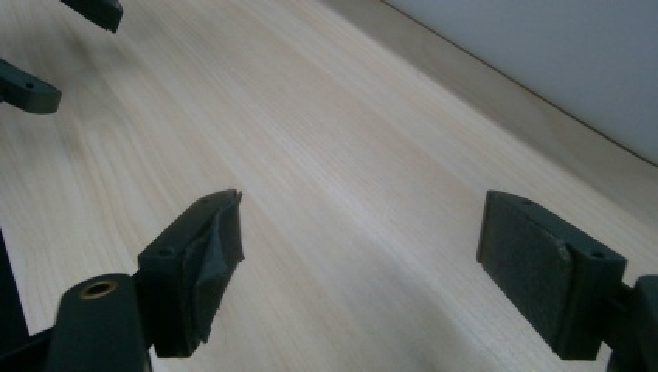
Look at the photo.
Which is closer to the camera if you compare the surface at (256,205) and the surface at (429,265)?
The surface at (429,265)
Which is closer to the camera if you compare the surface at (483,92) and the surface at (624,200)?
The surface at (624,200)
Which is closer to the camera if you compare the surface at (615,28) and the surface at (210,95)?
The surface at (615,28)
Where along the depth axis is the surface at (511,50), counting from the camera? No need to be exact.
About 17 centimeters
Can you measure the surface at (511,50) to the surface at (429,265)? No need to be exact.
About 12 centimeters
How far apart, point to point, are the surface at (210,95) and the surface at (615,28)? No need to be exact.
About 20 centimeters
